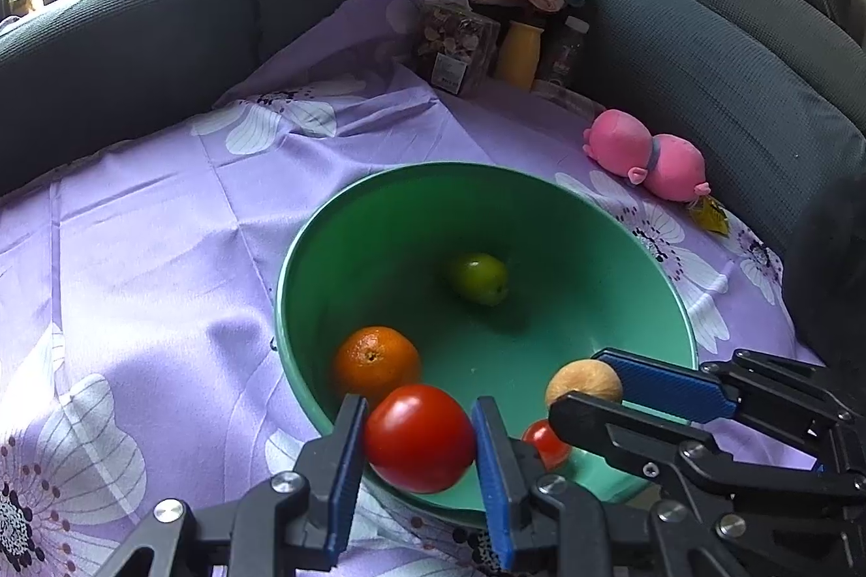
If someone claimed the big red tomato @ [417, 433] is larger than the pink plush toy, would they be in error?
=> Yes.
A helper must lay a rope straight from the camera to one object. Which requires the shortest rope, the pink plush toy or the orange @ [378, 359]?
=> The orange.
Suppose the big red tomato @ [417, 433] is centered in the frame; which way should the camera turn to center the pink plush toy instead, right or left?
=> Right.
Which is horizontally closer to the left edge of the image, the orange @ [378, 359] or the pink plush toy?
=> The orange.
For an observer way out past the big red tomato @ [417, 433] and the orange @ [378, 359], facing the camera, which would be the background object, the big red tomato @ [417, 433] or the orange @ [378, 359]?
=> The big red tomato.
